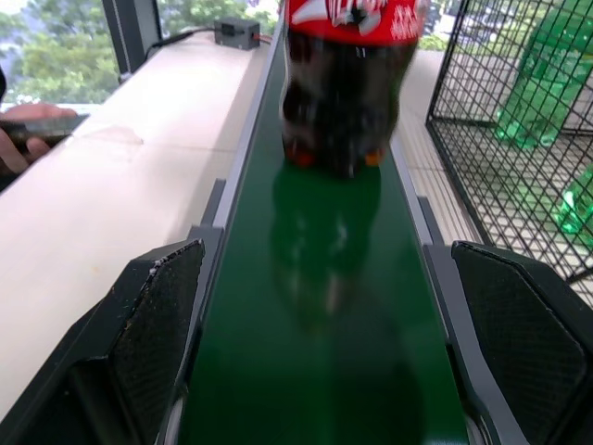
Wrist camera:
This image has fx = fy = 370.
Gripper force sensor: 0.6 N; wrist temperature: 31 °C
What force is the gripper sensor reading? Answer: The gripper force sensor reads 0.6 N.
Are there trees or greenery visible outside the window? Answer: Yes, green foliage can be seen through the window.
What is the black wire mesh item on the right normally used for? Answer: Holding or storing things.
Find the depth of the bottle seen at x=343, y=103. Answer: 0.175 m.
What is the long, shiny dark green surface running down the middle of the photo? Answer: It looks like a conveyor belt.
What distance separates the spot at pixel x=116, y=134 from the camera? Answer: 0.336 m.
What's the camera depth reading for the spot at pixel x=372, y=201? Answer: 0.174 m.
